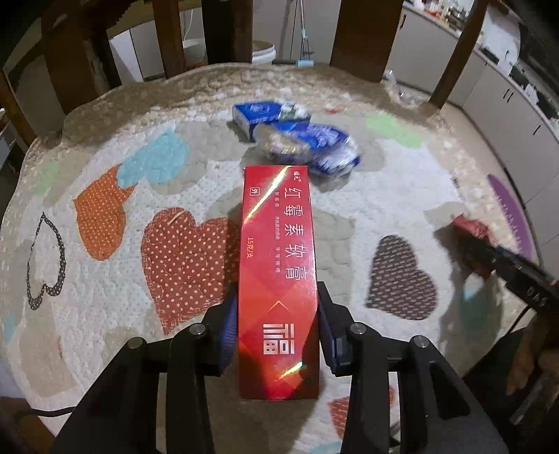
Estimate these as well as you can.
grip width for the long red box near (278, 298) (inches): 1.4
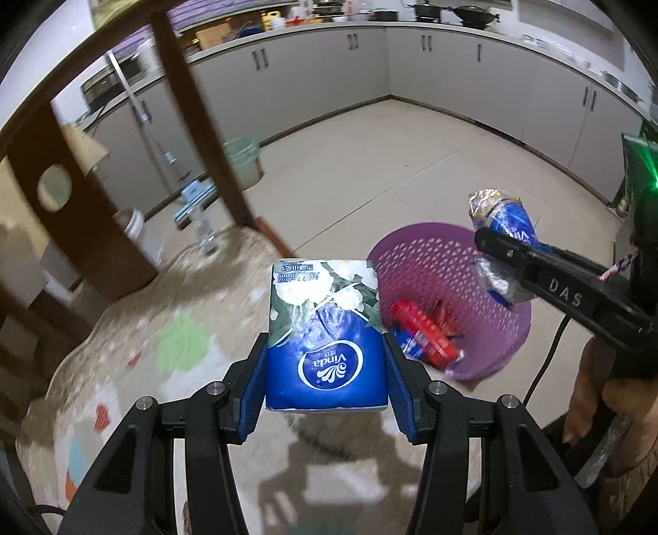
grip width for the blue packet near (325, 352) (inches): 1.9
